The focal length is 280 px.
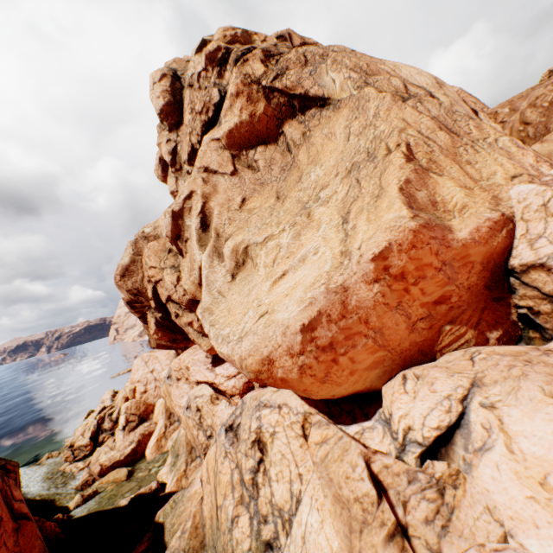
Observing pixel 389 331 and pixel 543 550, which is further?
pixel 389 331

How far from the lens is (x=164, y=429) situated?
113ft

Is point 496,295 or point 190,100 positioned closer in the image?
point 496,295

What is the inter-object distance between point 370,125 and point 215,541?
61.7 feet

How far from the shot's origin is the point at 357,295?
346 inches

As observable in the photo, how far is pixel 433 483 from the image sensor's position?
7.42m

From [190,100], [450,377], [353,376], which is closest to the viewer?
[450,377]

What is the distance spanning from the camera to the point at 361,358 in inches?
360

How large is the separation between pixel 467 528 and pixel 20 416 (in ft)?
298

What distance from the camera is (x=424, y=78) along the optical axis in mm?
17312

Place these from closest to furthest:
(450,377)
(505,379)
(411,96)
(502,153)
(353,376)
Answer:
(505,379)
(450,377)
(353,376)
(502,153)
(411,96)

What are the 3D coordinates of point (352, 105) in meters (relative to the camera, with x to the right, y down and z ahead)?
(3.95, -8.81, 14.28)

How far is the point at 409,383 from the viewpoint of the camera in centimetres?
888

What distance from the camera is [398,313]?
9219 millimetres

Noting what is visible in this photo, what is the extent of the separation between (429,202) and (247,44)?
17.1m

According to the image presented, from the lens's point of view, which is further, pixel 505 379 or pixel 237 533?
pixel 237 533

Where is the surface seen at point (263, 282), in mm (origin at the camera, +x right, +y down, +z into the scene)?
(-455, 204, 10047)

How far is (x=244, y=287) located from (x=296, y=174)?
22.6 feet

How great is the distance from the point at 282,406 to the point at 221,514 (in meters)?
4.48

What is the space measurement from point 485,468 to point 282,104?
17.6 m

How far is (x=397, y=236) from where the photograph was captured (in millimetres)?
8297

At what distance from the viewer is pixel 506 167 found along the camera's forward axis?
1132 cm

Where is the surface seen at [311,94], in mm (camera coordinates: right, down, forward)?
(1982, -10304, 15664)
